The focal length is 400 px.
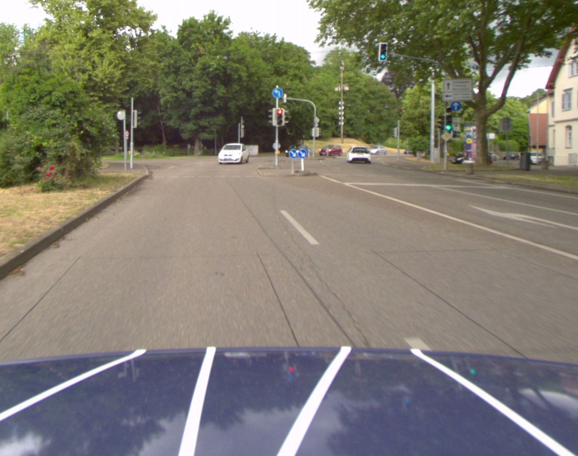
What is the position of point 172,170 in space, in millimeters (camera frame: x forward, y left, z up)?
(22056, 6761, 3214)

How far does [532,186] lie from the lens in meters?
17.1

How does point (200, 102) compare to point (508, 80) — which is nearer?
point (508, 80)

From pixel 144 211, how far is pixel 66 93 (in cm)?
479

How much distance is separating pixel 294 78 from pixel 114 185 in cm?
4728

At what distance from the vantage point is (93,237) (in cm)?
690

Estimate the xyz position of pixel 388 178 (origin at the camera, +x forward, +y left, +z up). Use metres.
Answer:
(19.42, -4.33, 2.36)

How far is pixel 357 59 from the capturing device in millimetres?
26956

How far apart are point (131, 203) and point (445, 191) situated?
10.3 metres

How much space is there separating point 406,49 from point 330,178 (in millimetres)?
17687

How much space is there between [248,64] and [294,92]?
29.6 ft

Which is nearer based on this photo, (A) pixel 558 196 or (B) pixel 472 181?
(A) pixel 558 196

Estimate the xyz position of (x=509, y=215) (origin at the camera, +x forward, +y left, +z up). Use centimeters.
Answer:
(989, -464, 37)

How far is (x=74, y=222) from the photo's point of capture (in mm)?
7276

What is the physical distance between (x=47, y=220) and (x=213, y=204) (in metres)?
4.39

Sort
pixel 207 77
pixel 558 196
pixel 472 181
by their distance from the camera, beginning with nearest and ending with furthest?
1. pixel 558 196
2. pixel 472 181
3. pixel 207 77

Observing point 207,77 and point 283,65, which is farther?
point 283,65

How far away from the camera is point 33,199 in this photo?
31.0 ft

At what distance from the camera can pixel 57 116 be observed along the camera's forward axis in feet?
33.6

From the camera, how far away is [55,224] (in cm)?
701

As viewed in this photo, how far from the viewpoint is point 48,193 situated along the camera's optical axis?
32.2ft

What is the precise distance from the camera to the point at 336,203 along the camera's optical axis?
1094 centimetres

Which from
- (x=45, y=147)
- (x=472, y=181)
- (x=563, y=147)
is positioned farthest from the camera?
(x=563, y=147)
